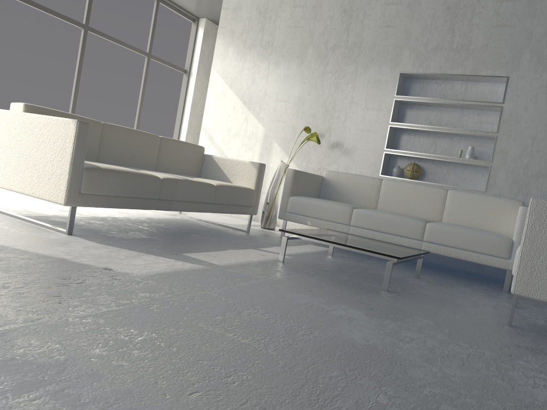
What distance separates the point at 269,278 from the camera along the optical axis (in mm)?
2285

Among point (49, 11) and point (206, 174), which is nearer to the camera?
point (206, 174)

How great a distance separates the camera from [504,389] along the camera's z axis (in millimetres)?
1339

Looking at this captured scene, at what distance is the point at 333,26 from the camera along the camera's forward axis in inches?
189

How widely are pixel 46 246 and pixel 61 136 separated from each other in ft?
2.07

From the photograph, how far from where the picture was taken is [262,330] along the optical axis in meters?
1.48

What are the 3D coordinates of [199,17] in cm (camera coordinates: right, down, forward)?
(-103, -259, 659)

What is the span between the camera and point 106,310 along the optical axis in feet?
4.60

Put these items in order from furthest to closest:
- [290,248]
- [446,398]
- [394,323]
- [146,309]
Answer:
[290,248]
[394,323]
[146,309]
[446,398]

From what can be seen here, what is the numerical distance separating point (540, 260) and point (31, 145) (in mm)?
2565

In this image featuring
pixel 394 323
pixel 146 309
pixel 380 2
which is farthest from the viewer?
pixel 380 2

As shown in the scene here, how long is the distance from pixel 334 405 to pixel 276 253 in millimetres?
2092

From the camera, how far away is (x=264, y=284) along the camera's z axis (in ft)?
7.01

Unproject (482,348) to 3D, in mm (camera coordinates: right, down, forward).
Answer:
(761, 520, 1731)

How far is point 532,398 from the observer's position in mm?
1307

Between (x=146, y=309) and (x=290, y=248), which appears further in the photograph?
(x=290, y=248)

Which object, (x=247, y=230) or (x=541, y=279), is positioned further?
(x=247, y=230)

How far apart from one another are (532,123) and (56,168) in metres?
3.58

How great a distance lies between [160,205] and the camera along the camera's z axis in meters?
3.00

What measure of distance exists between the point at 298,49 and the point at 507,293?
123 inches

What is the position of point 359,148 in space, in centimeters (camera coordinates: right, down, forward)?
(83, -54, 461)

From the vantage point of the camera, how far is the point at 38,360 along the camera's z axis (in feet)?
3.32

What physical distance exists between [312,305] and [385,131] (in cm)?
294
